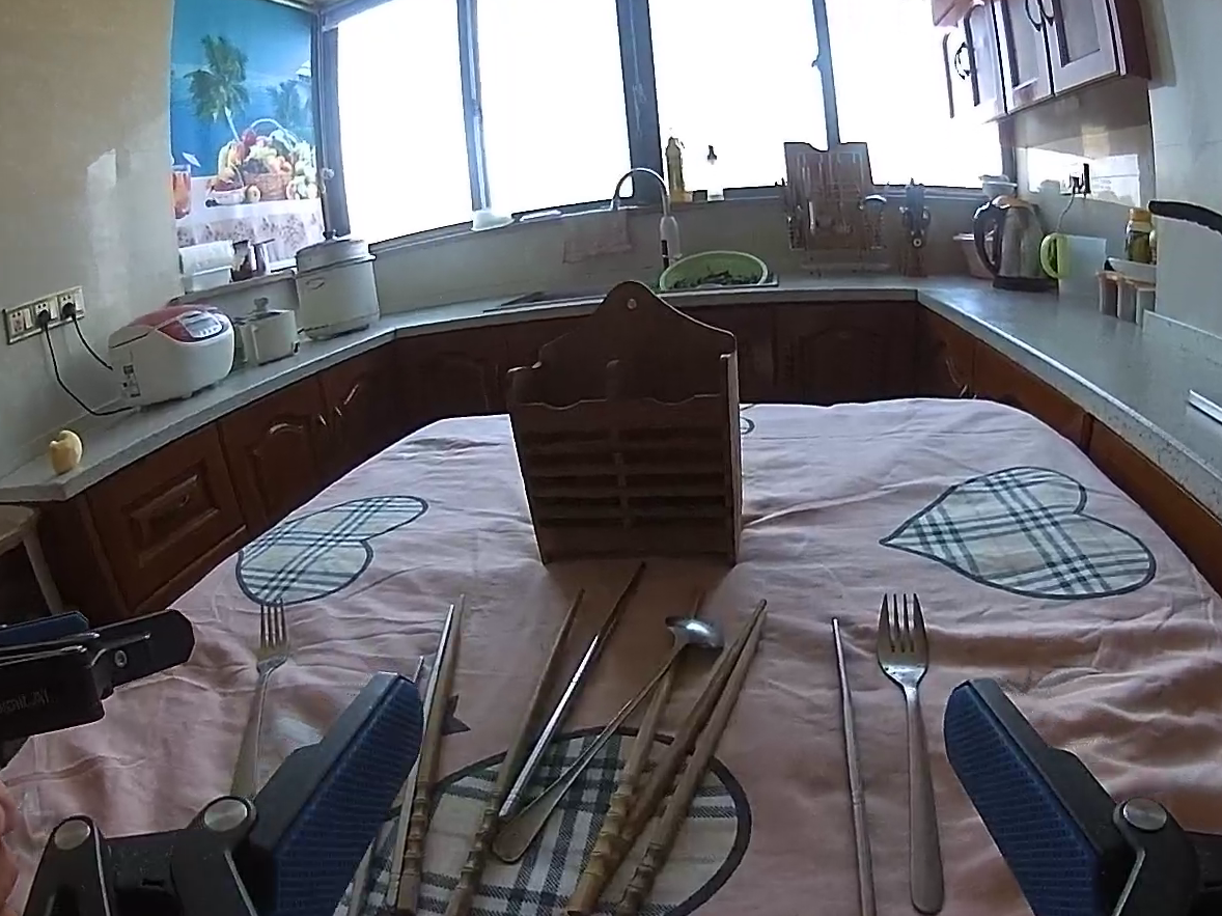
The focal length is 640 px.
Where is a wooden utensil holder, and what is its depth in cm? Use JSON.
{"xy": [623, 417], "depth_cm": 40.5}
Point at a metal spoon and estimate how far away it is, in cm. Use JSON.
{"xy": [693, 633], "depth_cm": 34.2}
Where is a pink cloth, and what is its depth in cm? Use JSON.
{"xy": [1147, 679], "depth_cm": 25.0}
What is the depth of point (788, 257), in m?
1.939
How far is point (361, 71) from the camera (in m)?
2.016
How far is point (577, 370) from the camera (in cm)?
45.7
